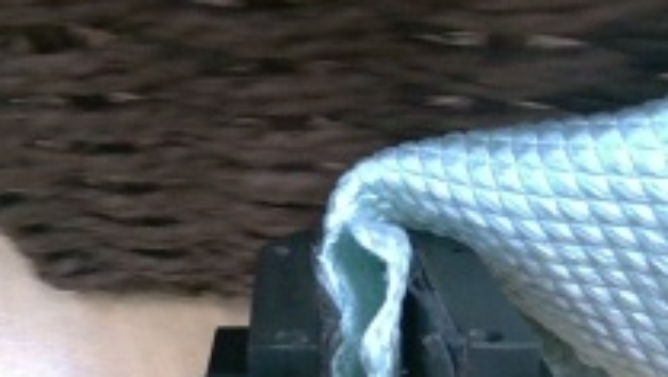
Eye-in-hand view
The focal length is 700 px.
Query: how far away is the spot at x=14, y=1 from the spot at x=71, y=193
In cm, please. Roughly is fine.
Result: 4cm
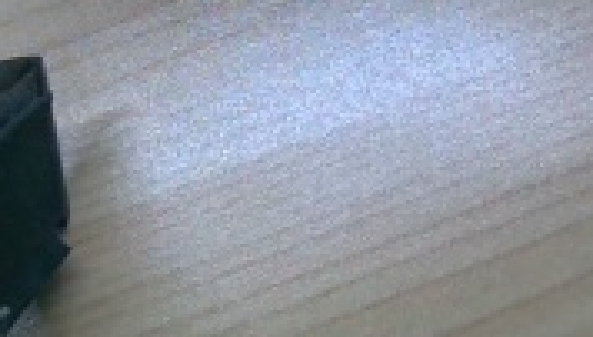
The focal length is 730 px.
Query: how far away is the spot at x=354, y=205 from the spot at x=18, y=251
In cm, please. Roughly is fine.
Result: 4cm
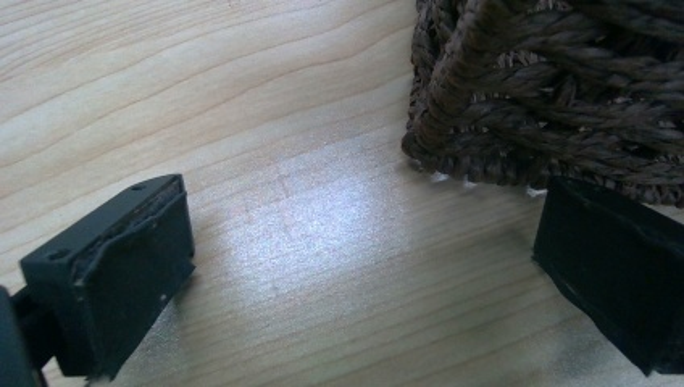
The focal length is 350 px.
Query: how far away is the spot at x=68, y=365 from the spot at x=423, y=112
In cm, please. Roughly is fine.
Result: 8cm
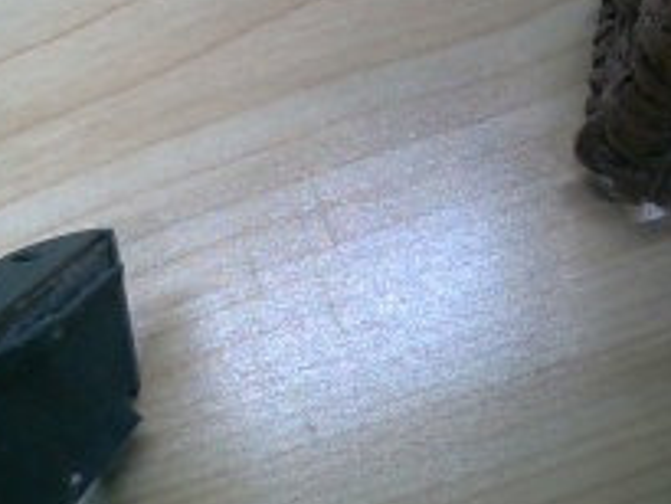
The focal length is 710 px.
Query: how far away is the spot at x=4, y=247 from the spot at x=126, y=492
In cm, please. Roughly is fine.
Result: 4cm
